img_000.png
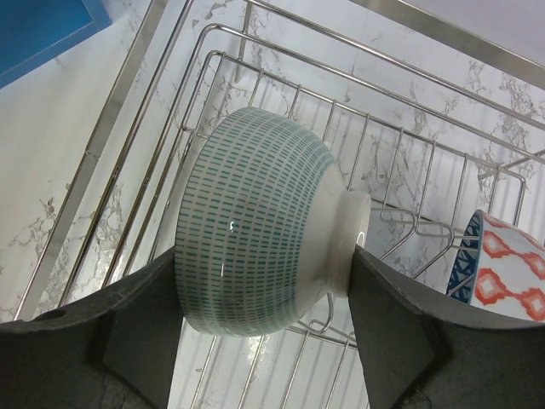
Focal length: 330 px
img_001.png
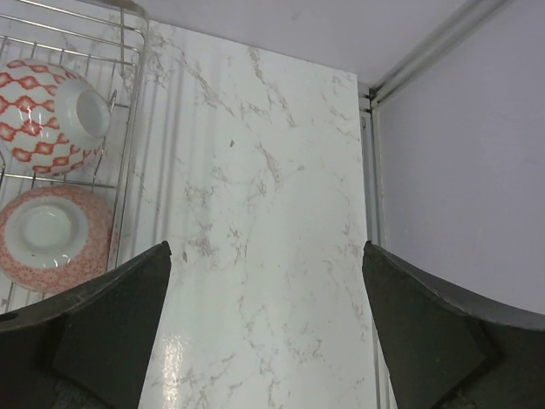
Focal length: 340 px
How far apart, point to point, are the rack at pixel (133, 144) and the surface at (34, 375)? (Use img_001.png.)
approximately 41.9 cm

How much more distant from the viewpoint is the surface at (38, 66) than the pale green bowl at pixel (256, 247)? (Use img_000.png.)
approximately 13.0 cm

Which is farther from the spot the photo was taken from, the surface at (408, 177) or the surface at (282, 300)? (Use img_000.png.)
the surface at (408, 177)

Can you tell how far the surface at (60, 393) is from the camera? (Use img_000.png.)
approximately 6.1 cm

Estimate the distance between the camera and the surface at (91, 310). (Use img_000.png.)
approximately 7.8 cm

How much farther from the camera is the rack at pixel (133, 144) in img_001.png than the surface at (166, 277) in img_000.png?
32.9 cm

